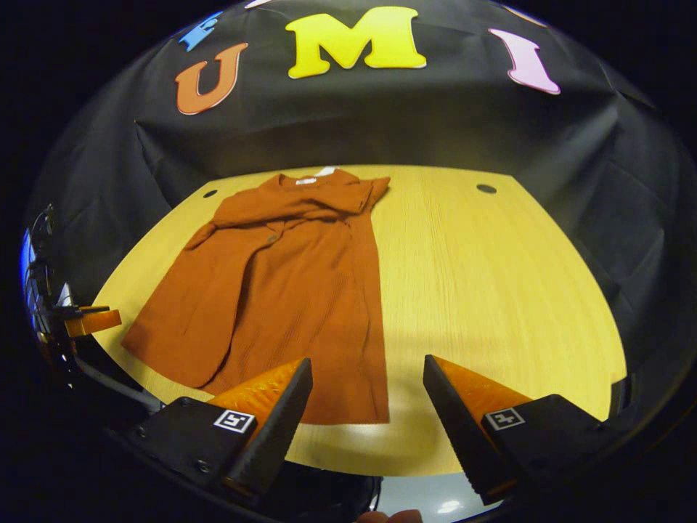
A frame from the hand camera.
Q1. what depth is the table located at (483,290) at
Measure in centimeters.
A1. 27.5 centimeters

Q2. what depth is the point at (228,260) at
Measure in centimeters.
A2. 36.4 centimeters

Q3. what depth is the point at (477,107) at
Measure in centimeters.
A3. 41.1 centimeters

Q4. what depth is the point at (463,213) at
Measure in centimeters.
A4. 42.2 centimeters

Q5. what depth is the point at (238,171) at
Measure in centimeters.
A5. 71.1 centimeters

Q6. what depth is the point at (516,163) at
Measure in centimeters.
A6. 52.1 centimeters

